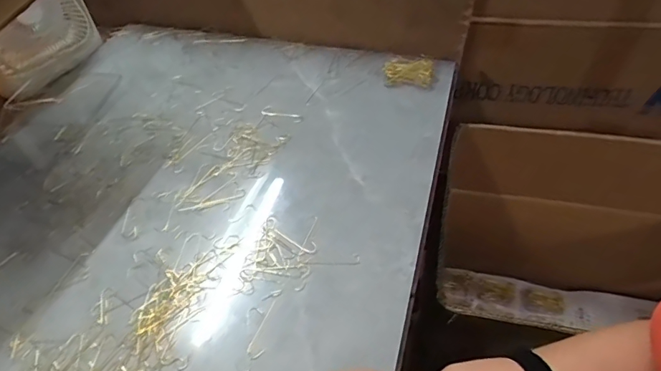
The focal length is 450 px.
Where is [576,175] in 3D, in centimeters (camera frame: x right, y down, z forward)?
(40.6, -1.7, 74.0)

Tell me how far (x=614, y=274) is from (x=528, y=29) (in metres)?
0.537

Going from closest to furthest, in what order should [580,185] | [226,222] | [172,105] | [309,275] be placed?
[309,275] → [226,222] → [172,105] → [580,185]

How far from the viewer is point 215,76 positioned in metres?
0.723

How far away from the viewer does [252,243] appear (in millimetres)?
487

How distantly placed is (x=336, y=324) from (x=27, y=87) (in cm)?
64.6

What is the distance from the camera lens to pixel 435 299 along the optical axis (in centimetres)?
51.4

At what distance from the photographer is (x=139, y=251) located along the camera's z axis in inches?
19.18

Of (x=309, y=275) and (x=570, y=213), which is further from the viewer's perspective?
(x=570, y=213)

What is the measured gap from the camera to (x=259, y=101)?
66.6 cm

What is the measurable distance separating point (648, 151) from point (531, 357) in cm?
47.2

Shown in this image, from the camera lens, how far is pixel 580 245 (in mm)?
867

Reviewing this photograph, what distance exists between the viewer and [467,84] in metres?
0.779

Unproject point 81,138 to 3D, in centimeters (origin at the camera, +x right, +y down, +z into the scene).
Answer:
(-34.8, -6.6, 62.4)

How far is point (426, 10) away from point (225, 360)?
545 mm

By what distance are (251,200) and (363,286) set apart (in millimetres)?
174

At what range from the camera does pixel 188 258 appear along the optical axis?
0.479 meters

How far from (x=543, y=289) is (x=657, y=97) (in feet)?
1.445

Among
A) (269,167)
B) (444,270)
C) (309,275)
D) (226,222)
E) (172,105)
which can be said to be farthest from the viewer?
(444,270)

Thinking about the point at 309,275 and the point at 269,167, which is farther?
the point at 269,167

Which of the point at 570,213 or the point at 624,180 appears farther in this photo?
the point at 570,213

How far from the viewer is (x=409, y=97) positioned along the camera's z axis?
646 millimetres

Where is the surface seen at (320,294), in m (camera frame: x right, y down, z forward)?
(-0.010, 0.108, 0.440)
